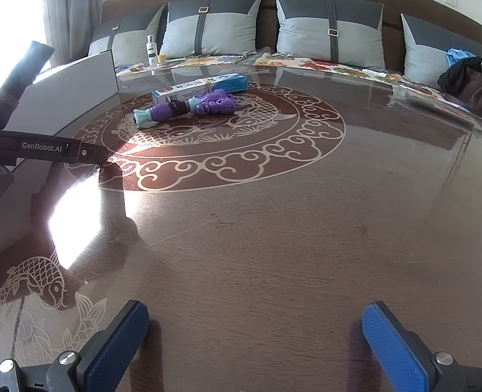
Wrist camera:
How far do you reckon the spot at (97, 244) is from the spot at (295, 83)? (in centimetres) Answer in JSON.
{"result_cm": 41.3}

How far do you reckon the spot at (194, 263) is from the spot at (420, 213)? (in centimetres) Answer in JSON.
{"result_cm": 16.5}

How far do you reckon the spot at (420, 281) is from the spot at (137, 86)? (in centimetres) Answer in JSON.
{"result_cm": 58.3}

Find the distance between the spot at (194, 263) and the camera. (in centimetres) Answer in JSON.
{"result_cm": 13.5}

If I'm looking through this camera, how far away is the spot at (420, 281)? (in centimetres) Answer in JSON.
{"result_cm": 11.5}

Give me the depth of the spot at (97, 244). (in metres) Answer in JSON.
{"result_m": 0.148}

